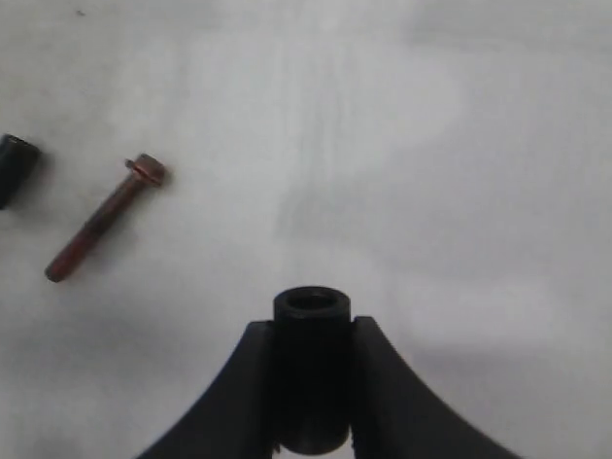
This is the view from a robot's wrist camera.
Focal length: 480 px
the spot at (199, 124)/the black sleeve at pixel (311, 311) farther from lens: The spot at (199, 124)
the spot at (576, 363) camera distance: 240 mm
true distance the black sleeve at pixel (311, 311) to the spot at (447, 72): 185 mm
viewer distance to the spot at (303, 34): 243 mm
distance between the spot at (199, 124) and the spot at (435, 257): 137 mm
